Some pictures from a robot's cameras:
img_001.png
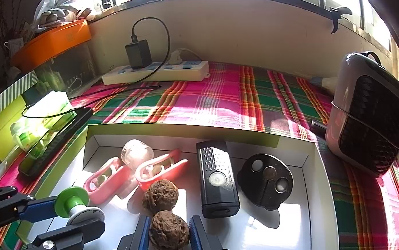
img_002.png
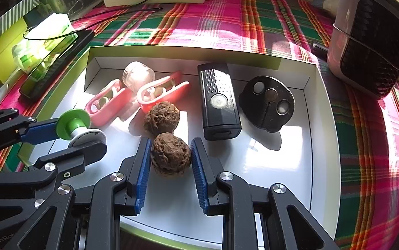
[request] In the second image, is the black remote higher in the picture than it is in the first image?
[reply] yes
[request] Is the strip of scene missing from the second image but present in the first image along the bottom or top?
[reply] top
